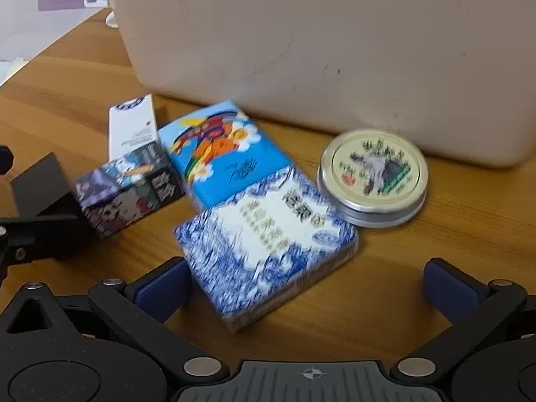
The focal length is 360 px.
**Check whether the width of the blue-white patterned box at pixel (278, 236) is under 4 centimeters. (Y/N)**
N

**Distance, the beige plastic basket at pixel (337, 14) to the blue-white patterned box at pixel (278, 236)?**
9.5 centimeters

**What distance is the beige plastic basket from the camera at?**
14.2 centimeters

